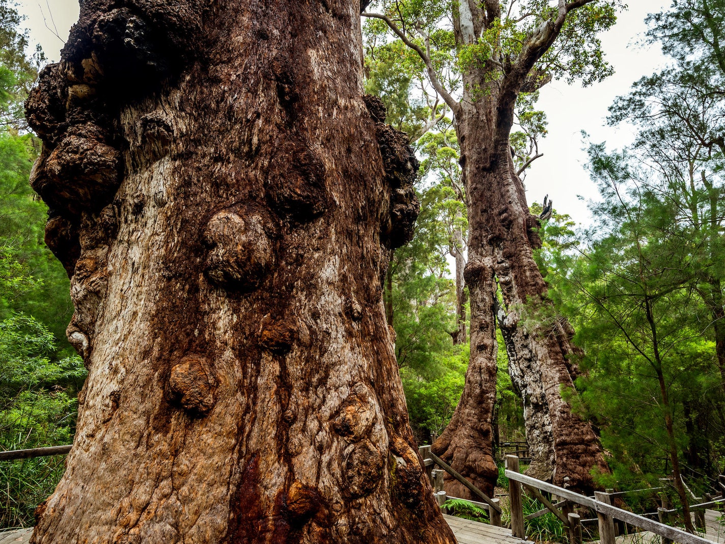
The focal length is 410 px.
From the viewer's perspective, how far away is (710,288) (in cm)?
500

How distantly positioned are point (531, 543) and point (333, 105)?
15.0 feet

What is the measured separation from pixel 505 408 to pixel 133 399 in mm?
14364

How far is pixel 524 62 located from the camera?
22.4 ft

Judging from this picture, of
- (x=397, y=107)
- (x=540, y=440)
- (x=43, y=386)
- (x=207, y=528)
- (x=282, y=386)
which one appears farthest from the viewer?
(x=397, y=107)

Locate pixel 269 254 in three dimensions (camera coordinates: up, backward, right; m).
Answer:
(0.08, -2.05, -0.46)

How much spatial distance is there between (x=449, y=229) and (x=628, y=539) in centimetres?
1589

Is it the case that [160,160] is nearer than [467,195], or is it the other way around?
[160,160]

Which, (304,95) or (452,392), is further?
(452,392)

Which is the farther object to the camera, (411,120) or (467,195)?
(411,120)

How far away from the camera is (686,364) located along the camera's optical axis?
5939 millimetres

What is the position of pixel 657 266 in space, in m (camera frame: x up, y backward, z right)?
(0.06, -4.45, 3.26)

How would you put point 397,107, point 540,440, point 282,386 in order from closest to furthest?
point 282,386 → point 540,440 → point 397,107

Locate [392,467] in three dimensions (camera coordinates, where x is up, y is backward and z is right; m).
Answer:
(-0.91, -1.91, 0.14)

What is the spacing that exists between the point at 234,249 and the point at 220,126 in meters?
0.83

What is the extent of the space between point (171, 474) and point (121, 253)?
1.23m

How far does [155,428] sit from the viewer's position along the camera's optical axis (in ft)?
5.83

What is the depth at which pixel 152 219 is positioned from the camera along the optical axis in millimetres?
2218

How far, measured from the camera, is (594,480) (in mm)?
5093

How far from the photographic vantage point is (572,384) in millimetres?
6564

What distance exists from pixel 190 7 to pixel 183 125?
2.36 feet

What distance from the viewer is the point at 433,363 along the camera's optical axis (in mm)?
12051

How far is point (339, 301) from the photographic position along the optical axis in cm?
210
